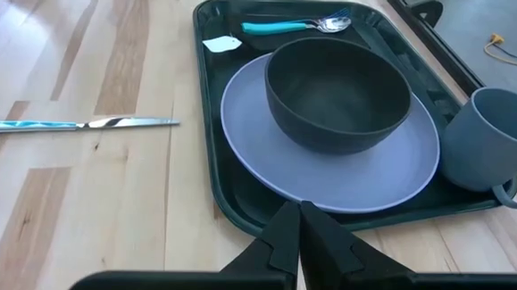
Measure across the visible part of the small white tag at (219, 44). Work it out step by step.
Actual span ≈ 5.1 cm
Opposite edges: (206, 47), (239, 40)
Apparent span = √((239 - 206)² + (47 - 40)²) = 34 px
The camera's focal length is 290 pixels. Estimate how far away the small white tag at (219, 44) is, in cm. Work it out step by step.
Depth = focal length × actual span / apparent span = 290 × 5.1 / 34 = 43.5 cm
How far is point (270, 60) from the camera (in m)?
0.296
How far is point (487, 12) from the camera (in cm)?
288.6
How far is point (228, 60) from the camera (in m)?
0.418
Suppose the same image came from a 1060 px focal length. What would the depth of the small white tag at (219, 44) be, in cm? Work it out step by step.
Depth = focal length × actual span / apparent span = 1060 × 5.1 / 34 = 159.0 cm
